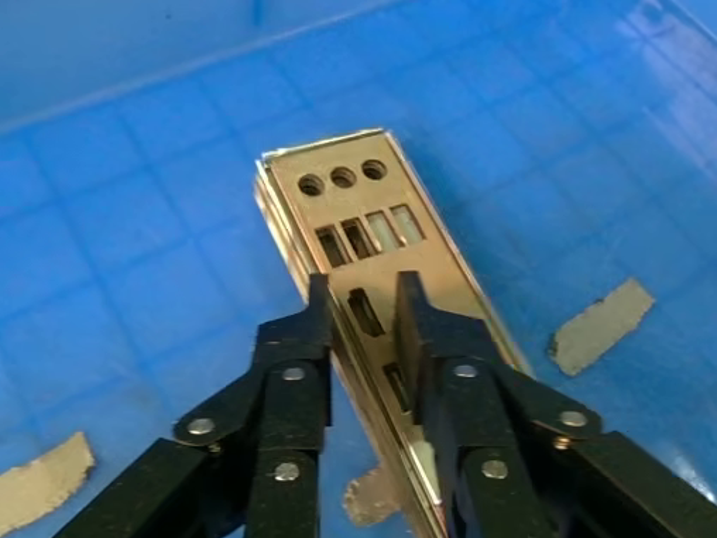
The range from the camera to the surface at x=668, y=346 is 0.20 metres.
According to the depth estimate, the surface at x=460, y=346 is 0.13 metres from the camera.
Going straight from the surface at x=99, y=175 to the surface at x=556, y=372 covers 0.15 metres.
